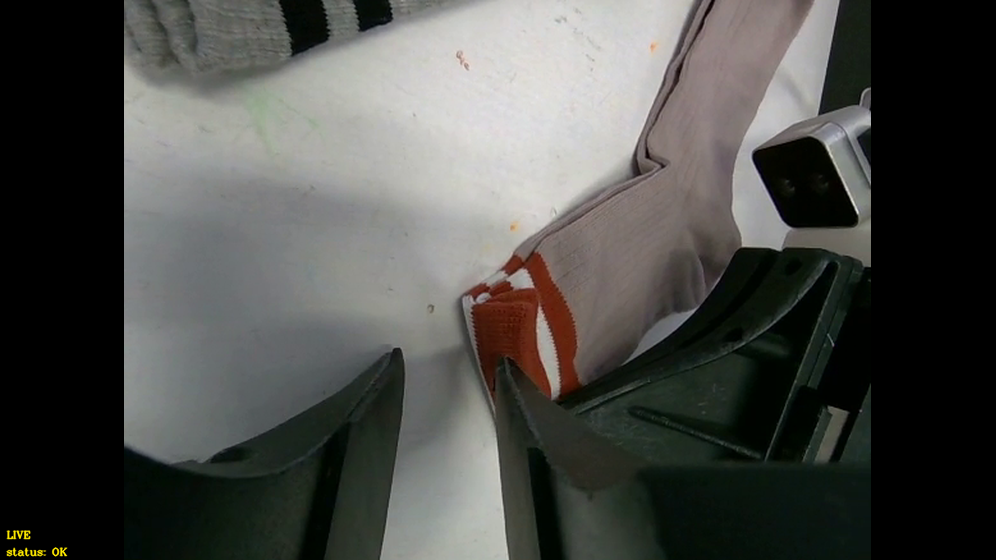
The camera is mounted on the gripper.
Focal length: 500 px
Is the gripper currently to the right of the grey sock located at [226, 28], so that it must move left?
Yes
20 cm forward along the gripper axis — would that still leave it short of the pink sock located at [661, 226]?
No
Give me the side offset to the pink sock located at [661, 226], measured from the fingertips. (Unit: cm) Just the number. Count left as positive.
-9.4
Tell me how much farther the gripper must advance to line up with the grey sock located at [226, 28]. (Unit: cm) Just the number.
1.7
